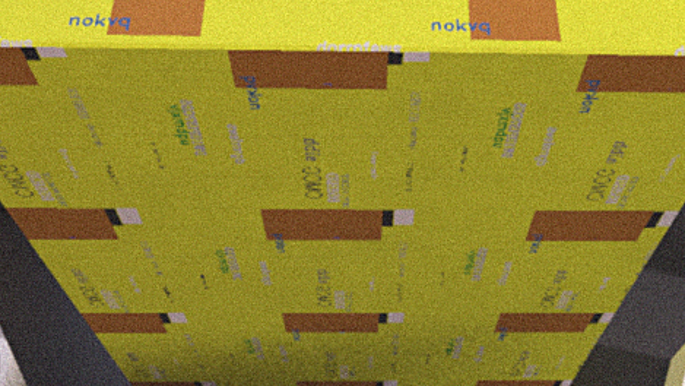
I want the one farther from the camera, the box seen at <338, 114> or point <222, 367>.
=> point <222, 367>
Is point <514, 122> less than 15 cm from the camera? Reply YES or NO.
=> NO
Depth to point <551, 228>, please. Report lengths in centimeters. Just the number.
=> 27.2
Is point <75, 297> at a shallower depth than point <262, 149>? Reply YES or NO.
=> NO
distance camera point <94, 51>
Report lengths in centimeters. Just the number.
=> 20.2
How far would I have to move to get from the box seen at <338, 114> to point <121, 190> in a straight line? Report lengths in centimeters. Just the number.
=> 7.2
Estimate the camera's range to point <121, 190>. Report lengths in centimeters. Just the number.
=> 25.6
